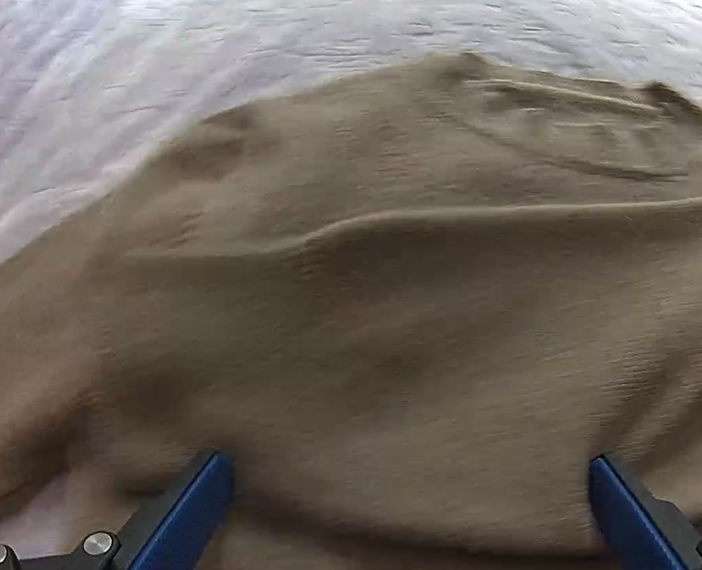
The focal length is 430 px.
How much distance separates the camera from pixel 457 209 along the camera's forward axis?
0.127m

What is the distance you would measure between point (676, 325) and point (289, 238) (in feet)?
0.384

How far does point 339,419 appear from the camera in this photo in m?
0.101

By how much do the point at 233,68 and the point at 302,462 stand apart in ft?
0.773

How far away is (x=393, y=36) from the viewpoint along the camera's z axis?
22.4 centimetres

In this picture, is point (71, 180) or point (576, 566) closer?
point (576, 566)

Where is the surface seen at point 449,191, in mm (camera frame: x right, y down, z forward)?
(31, -30, 132)

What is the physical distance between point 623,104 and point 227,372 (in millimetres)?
209

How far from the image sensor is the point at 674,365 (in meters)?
0.089

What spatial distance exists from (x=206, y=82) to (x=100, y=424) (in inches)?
8.19

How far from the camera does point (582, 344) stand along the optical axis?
0.099 metres

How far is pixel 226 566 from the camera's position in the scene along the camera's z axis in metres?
0.085

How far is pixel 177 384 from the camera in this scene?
0.110 metres

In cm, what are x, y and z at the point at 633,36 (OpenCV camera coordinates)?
(19.7, -19.3, 22.2)

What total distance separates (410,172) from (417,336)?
60mm

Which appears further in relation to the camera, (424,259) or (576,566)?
(424,259)

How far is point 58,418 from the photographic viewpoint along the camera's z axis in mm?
108

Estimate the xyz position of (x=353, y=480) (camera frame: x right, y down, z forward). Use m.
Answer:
(0.000, 0.045, 0.091)

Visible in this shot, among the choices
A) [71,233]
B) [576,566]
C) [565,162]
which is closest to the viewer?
[576,566]

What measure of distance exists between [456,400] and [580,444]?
3.3 cm

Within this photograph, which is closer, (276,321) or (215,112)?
(276,321)

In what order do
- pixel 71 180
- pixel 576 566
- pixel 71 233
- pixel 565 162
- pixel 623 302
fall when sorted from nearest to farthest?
1. pixel 576 566
2. pixel 623 302
3. pixel 565 162
4. pixel 71 233
5. pixel 71 180

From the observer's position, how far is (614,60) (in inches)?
7.80
